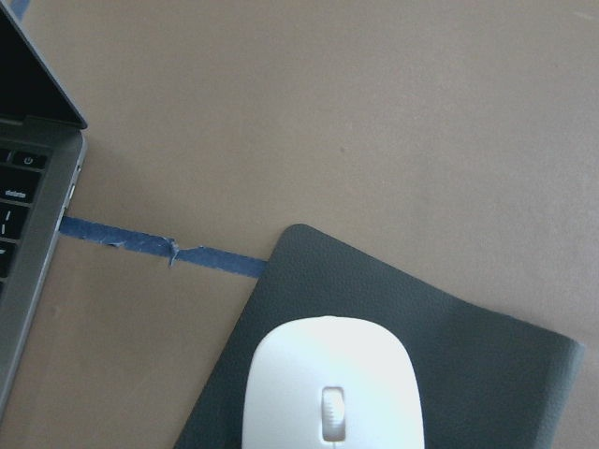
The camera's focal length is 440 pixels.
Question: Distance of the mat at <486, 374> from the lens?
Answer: 21.1 centimeters.

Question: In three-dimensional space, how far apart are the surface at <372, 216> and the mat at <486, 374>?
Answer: 9.6 centimeters.

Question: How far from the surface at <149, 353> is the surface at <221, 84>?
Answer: 14.9 centimeters.

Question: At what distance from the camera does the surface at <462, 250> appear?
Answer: 23.2 centimeters.

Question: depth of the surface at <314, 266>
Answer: 22.2 centimeters.

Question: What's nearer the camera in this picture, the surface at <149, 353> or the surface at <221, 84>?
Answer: The surface at <149, 353>.

